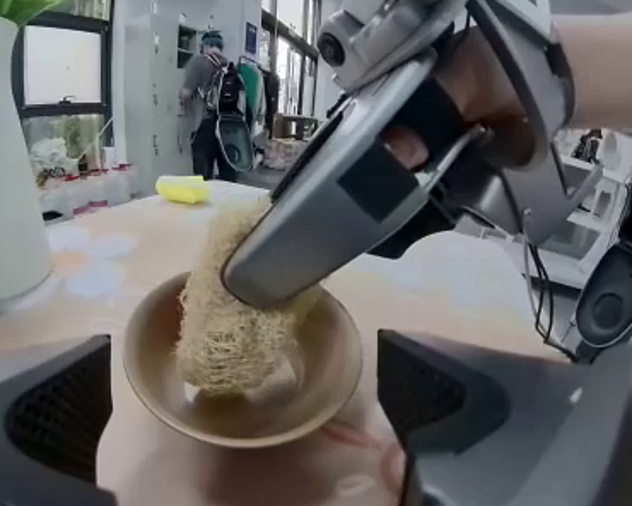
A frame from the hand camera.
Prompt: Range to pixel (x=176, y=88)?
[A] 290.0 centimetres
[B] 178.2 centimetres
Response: [B]

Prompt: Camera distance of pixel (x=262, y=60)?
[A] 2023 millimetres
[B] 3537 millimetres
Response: [B]

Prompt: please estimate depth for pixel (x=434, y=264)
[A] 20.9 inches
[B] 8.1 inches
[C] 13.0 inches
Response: [C]

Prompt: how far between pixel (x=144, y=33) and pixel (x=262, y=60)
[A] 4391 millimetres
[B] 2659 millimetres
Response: [B]

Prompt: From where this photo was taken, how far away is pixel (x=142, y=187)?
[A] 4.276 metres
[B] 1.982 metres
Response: [B]

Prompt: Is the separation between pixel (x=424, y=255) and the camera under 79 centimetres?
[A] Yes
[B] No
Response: [A]

